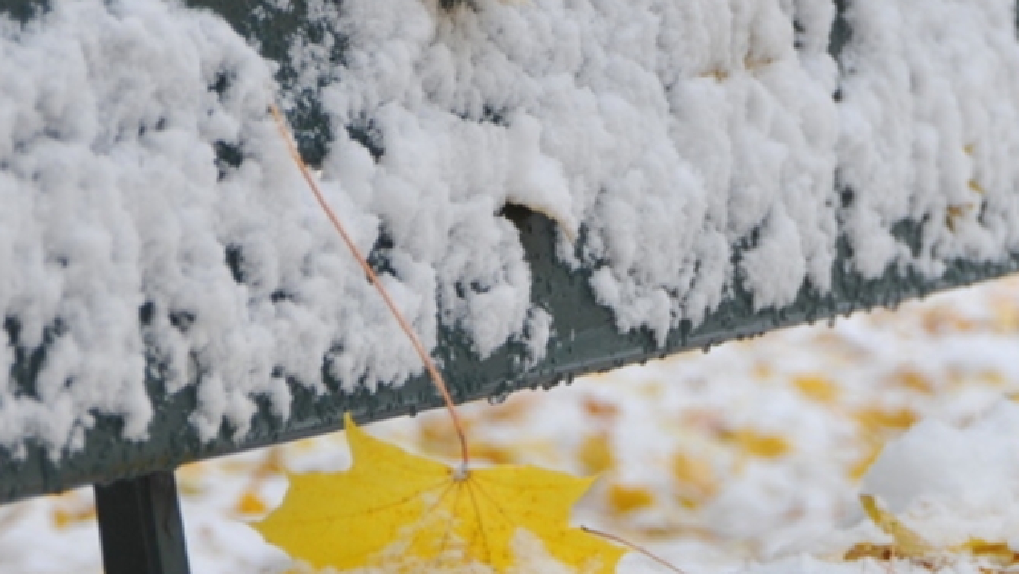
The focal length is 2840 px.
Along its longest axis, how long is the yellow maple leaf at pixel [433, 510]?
It's about 0.17 metres long.

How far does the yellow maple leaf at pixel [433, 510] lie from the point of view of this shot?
Estimated at 1.38 metres.

